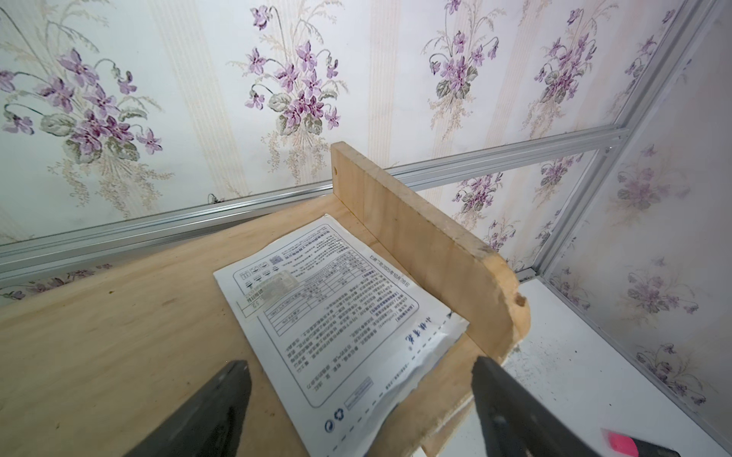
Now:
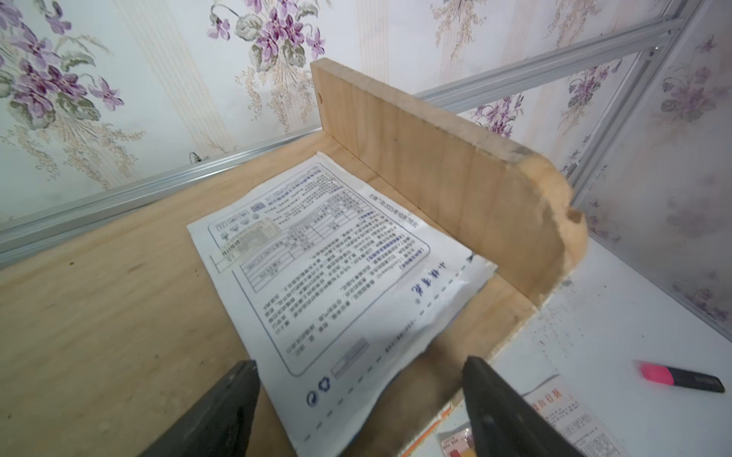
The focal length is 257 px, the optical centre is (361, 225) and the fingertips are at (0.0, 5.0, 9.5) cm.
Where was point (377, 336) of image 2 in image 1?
[379, 376]
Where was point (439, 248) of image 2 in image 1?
[425, 305]
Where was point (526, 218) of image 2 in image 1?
[487, 297]
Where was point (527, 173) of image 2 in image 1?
[488, 267]
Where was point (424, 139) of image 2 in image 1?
[417, 226]
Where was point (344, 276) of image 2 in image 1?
[353, 325]
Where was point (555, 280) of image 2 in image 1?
[508, 347]
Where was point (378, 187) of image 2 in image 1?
[378, 251]
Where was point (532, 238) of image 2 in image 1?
[491, 313]
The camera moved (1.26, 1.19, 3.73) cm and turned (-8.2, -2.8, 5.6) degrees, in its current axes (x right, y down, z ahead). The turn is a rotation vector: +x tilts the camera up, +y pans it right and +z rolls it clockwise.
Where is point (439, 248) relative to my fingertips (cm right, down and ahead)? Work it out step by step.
Match in image 1: (425, 305)
Lens distortion: small, but non-square pixels can throw off triangulation
Estimated depth ≈ 12.8 cm
Right of the camera = (x − centre x) × depth ÷ focal length = (439 − 361) × 12.8 ÷ 257 = 3.9 cm
Down from the camera = (y − centre y) × depth ÷ focal length = (248 − 225) × 12.8 ÷ 257 = 1.1 cm
Offset = (right, down, depth) − fingertips = (3.9, 1.1, 12.8) − (0.0, 5.0, 9.5) = (3.9, -3.9, 3.3) cm
Between the fingers? no
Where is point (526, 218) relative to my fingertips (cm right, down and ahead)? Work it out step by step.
Match in image 1: (487, 297)
Lens distortion: small, but non-square pixels can throw off triangulation
Estimated depth ≈ 9.8 cm
Right of the camera = (x − centre x) × depth ÷ focal length = (526 − 361) × 9.8 ÷ 257 = 6.3 cm
Down from the camera = (y − centre y) × depth ÷ focal length = (218 − 225) × 9.8 ÷ 257 = -0.3 cm
Offset = (right, down, depth) − fingertips = (6.3, -0.3, 9.8) − (0.0, 5.0, 9.5) = (6.3, -5.3, 0.3) cm
Between the fingers? no
